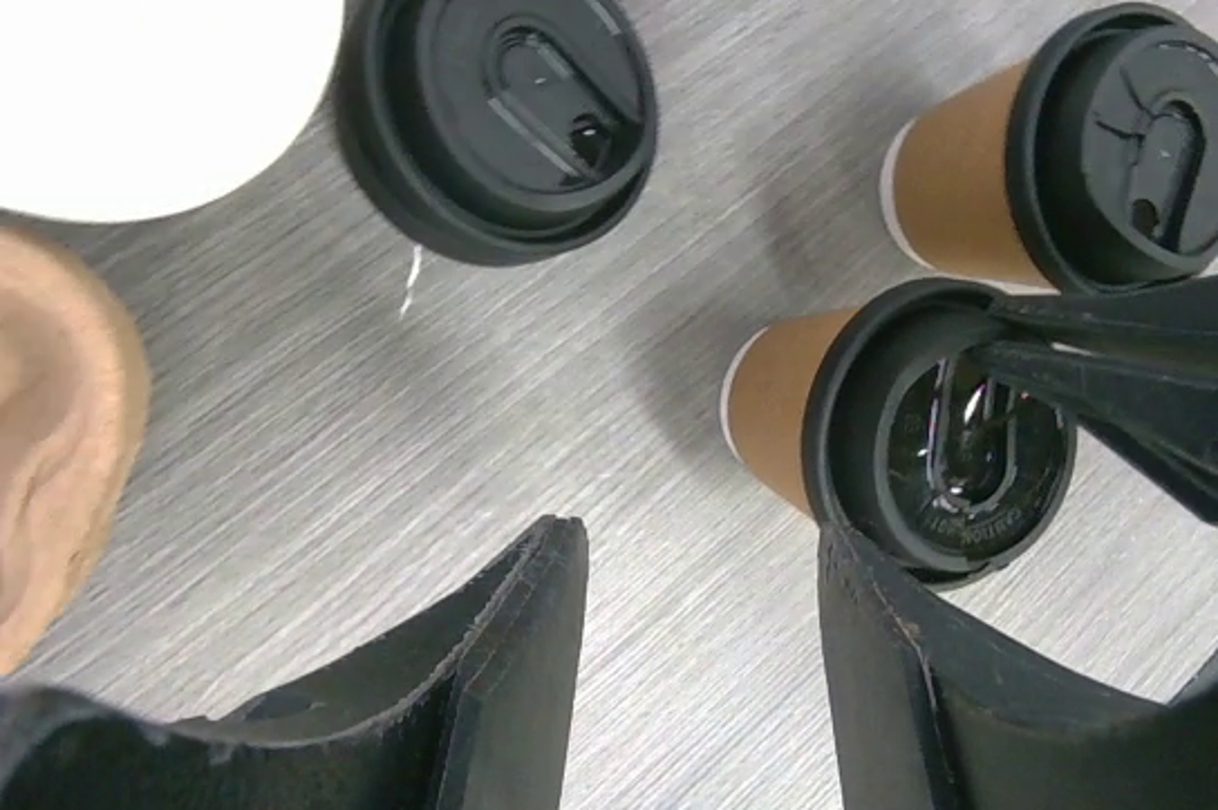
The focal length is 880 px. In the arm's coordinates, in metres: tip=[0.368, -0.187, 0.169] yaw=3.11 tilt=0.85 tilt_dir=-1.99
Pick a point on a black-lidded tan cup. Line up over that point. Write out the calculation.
Black-lidded tan cup: pixel (1091, 171)
Going straight down, the gripper lands at: (519, 435)
Offset right in the image ≈ 0.137 m
Offset up in the image ≈ 0.077 m
Image right, in the arm's axes = (cos(yaw), sin(yaw)) = (cos(3.11), sin(3.11)) = (-1.000, 0.032)
Image up, in the arm's axes = (-sin(yaw), cos(yaw)) = (-0.032, -1.000)
Move = offset right × image right + offset up × image up = 0.137 × (-1.000, 0.032) + 0.077 × (-0.032, -1.000) = (-0.139, -0.073) m
Goal = tip + move = (0.368, -0.187) + (-0.139, -0.073) = (0.229, -0.260) m
Distance to move = √((-0.139)² + (-0.073)²) = 0.157 m
Lined up already (within 0.02 m)? 0.157 ≥ 0.02, so no
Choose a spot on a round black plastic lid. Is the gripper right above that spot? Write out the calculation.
Round black plastic lid: pixel (500, 97)
Going straight down, the gripper lands at: (519, 435)
Offset right in the image ≈ -0.013 m
Offset up in the image ≈ 0.095 m
Image right, in the arm's axes = (cos(yaw), sin(yaw)) = (cos(3.11), sin(3.11)) = (-1.000, 0.032)
Image up, in the arm's axes = (-sin(yaw), cos(yaw)) = (-0.032, -1.000)
Move = offset right × image right + offset up × image up = -0.013 × (-1.000, 0.032) + 0.095 × (-0.032, -1.000) = (0.010, -0.095) m
Goal = tip + move = (0.368, -0.187) + (0.010, -0.095) = (0.378, -0.282) m
Distance to move = √(0.010² + (-0.095)²) = 0.096 m
Lined up (within 0.02 m)? 0.096 ≥ 0.02, so no
